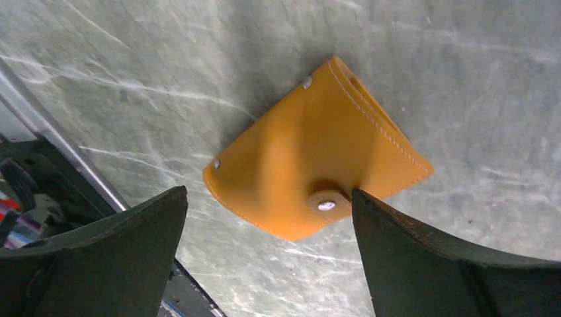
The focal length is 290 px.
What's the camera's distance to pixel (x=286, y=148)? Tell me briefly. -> Pixel (x=286, y=148) has a depth from the camera of 140 mm.
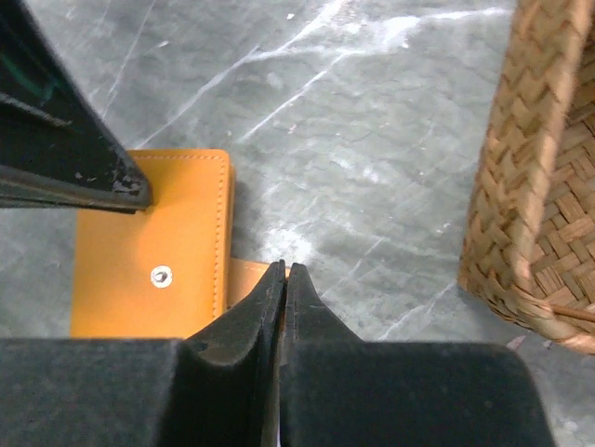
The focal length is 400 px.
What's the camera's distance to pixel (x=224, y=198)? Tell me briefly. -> Pixel (x=224, y=198) has a depth from the camera of 160 mm.
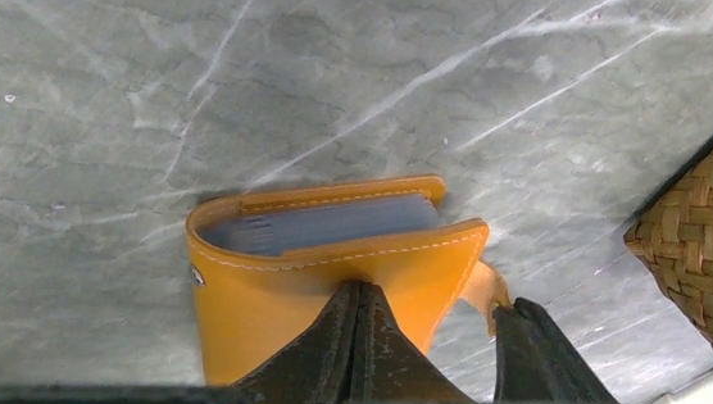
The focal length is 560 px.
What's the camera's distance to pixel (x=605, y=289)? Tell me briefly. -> Pixel (x=605, y=289) has a depth from the camera of 278 mm.
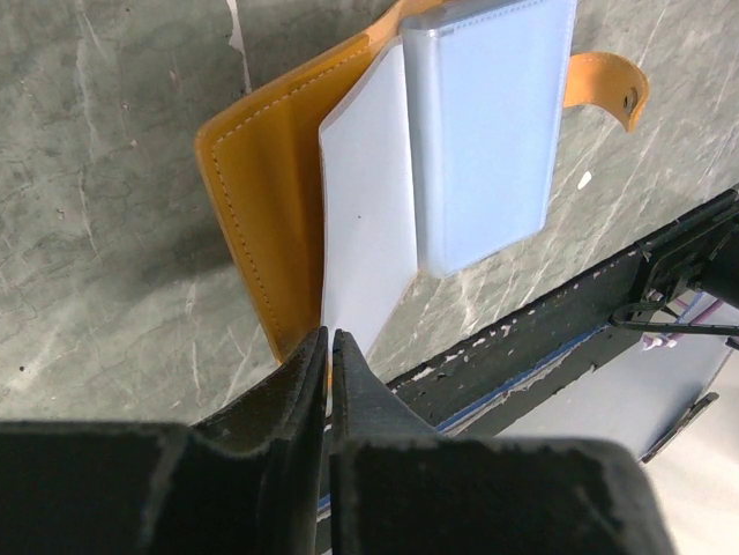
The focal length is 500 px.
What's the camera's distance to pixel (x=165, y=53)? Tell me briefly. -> Pixel (x=165, y=53) has a depth from the camera of 119 mm.
